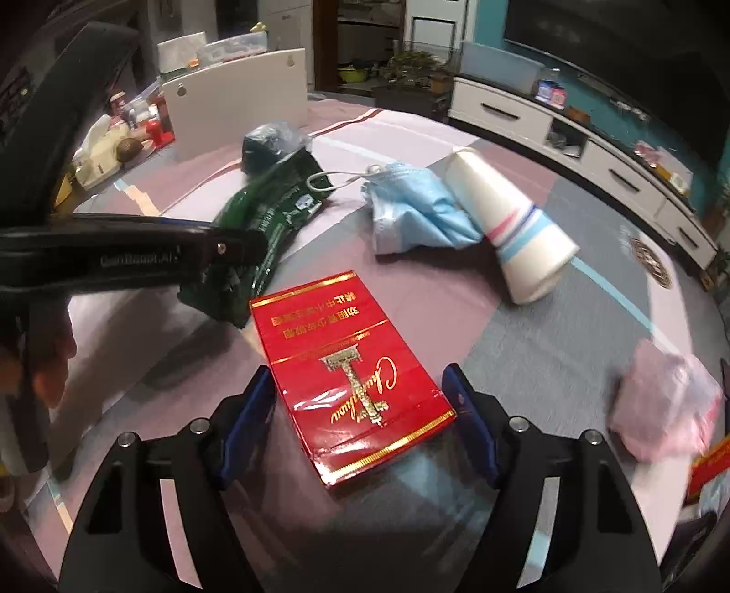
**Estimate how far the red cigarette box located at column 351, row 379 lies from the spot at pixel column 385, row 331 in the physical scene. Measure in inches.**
approx. 1.0 in

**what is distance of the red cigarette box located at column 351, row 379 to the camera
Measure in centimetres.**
approx. 10.1 cm

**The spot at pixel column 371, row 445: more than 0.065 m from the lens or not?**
yes

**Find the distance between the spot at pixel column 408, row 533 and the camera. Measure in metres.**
approx. 0.086 m

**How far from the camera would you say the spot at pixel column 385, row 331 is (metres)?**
approx. 0.116 m

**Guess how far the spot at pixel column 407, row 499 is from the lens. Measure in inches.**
approx. 3.8 in

